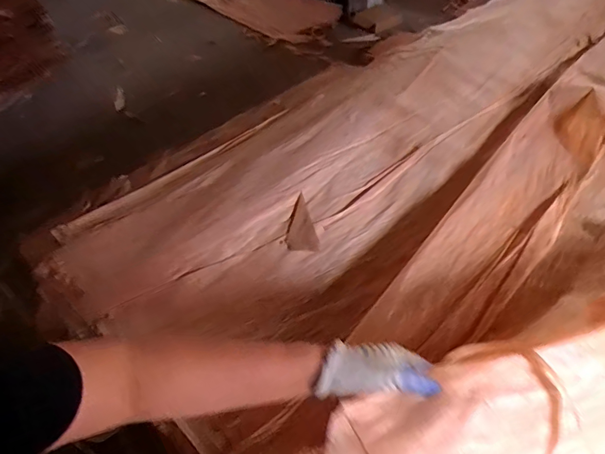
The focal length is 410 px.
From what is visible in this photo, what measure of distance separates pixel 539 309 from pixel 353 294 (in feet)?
1.054

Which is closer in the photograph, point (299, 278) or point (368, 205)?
point (299, 278)

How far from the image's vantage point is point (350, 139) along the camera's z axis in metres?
1.056

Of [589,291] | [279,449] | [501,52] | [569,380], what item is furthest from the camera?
[501,52]

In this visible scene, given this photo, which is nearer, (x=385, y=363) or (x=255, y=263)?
(x=385, y=363)

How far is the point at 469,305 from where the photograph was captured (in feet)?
2.353

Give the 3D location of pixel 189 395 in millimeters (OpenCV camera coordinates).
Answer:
(-110, 164, 398)

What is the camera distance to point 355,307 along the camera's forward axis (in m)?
0.752

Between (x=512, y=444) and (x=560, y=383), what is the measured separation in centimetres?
9.0

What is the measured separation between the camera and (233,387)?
409mm

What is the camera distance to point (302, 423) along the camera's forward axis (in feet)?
1.821

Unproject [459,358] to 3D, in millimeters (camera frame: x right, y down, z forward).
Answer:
(178, 149, 464)

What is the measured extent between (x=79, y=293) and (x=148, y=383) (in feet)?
1.550

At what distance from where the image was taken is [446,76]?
1.270 meters

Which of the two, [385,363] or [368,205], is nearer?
[385,363]

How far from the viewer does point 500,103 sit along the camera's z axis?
1.167 m

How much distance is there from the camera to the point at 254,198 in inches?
36.79

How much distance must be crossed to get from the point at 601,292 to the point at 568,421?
31.7cm

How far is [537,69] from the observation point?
1288 millimetres

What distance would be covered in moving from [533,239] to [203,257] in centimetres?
65.3

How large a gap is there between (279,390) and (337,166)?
664mm

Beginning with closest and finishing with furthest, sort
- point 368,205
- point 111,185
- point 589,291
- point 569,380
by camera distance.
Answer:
point 569,380, point 589,291, point 368,205, point 111,185

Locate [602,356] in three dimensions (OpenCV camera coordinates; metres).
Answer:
(0.354, 0.152, 0.483)
